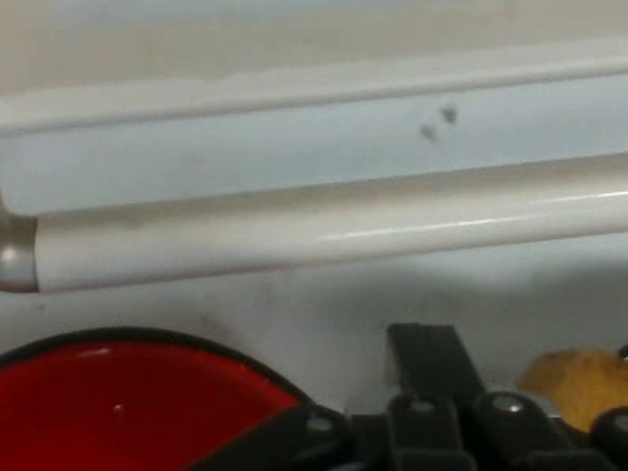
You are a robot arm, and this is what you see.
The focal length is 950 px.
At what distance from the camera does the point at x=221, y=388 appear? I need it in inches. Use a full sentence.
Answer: Along the camera's viewing axis, the point at x=221, y=388 is 11.0 inches out.
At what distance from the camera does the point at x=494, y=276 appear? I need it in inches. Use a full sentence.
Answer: Along the camera's viewing axis, the point at x=494, y=276 is 14.1 inches out.
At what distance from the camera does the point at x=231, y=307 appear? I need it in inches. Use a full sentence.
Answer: Along the camera's viewing axis, the point at x=231, y=307 is 13.6 inches out.
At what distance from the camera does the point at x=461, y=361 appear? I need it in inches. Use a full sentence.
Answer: Along the camera's viewing axis, the point at x=461, y=361 is 6.2 inches out.
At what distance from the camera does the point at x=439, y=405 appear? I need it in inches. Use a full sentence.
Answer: Along the camera's viewing axis, the point at x=439, y=405 is 5.4 inches out.
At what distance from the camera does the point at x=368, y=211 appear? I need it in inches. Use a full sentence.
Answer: Along the camera's viewing axis, the point at x=368, y=211 is 9.5 inches out.
